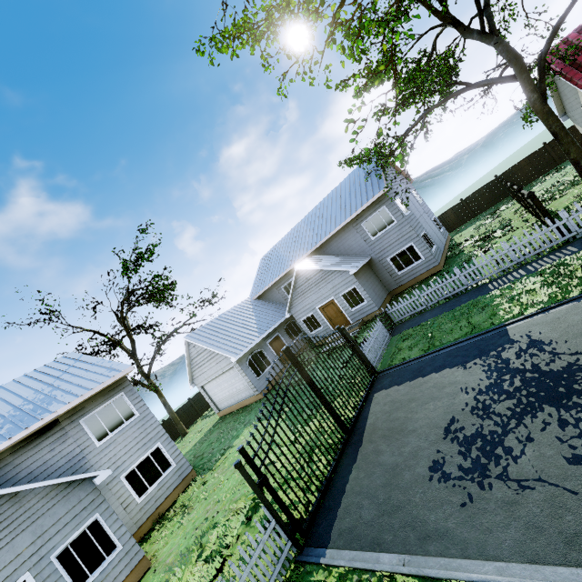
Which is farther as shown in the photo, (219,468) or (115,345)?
(115,345)

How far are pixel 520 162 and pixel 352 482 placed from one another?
29513 millimetres

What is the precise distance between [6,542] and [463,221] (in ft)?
114

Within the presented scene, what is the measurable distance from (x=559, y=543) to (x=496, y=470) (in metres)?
1.40

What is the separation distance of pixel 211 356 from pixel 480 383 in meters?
17.1

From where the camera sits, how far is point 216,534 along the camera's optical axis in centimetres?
884

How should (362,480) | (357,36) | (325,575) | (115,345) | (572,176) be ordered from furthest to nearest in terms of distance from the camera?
(115,345) > (572,176) > (357,36) > (362,480) > (325,575)

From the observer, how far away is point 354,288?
18922 mm

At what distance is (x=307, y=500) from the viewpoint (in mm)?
7930

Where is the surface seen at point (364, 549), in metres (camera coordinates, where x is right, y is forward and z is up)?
(1.41, 5.59, -4.97)

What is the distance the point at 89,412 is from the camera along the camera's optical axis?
42.5 ft

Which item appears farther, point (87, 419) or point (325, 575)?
point (87, 419)

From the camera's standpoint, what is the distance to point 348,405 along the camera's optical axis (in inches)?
431

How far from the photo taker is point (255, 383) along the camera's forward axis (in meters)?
19.7

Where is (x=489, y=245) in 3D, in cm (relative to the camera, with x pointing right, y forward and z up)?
(1132, 1658, 262)

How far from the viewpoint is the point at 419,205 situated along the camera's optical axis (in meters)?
24.2

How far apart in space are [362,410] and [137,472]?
34.6 feet

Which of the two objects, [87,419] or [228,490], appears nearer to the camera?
[228,490]

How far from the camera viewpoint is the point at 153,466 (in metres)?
13.5

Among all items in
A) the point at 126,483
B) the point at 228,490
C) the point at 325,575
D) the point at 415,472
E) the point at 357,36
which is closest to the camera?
the point at 325,575

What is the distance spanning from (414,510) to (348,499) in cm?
183

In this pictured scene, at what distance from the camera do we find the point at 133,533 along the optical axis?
11953mm

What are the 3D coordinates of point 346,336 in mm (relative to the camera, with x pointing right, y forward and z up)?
(2261, 11766, -1857)
